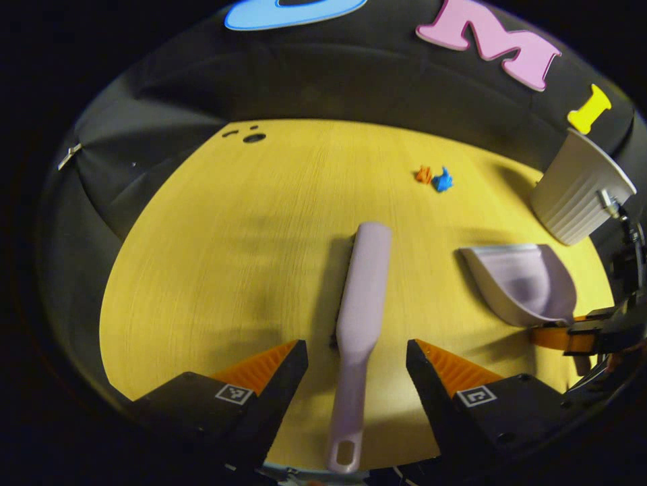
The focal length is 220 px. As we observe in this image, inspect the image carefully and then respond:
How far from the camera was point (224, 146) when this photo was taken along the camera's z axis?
408mm

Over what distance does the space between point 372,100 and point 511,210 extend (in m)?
0.436

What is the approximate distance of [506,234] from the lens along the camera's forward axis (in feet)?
0.892

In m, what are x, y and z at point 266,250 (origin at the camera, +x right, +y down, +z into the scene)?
(-0.068, 0.009, 0.249)

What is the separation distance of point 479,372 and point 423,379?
0.112ft

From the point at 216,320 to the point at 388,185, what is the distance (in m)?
0.325

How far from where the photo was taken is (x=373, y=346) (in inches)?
5.39

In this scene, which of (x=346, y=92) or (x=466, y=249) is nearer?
(x=466, y=249)

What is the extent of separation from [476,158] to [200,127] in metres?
0.754

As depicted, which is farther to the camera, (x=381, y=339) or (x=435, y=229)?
(x=435, y=229)

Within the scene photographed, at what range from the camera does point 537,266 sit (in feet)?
0.721

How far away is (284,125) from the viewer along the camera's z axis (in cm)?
46.7

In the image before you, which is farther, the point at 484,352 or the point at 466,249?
the point at 466,249

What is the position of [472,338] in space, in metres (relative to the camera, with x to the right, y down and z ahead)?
(0.164, 0.124, 0.177)

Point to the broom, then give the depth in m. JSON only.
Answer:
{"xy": [361, 304], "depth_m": 0.156}

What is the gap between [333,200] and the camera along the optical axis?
30.2 cm

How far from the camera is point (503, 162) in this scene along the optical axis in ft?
1.455

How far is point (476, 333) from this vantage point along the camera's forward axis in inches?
7.10
